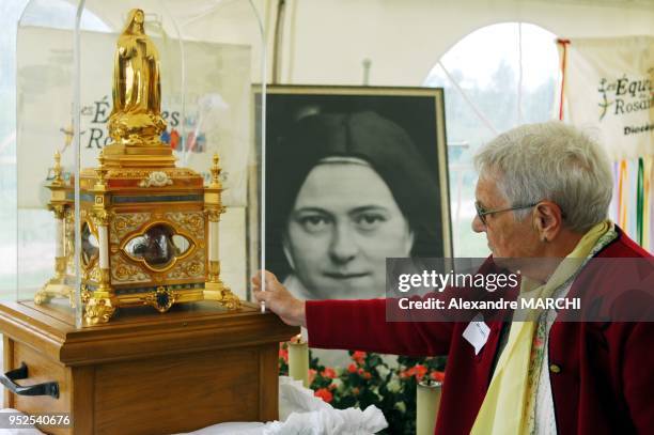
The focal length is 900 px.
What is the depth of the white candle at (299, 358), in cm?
258.2
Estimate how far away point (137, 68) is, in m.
2.13
